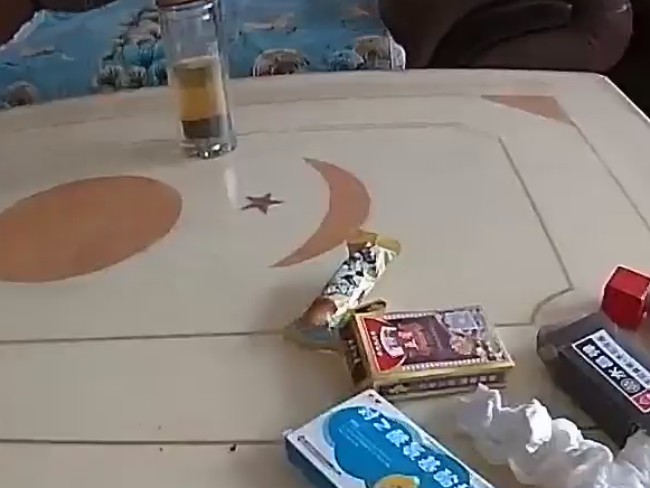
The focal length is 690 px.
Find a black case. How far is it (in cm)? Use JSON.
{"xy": [615, 368], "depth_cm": 38.0}
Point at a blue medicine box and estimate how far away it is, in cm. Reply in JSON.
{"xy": [392, 480], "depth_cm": 33.6}
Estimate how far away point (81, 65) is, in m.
1.275
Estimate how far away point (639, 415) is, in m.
0.349
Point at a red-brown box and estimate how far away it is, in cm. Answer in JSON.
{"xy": [431, 352], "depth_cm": 41.0}
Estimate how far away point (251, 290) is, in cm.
51.1
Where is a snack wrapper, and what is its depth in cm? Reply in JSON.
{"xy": [347, 284], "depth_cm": 46.4}
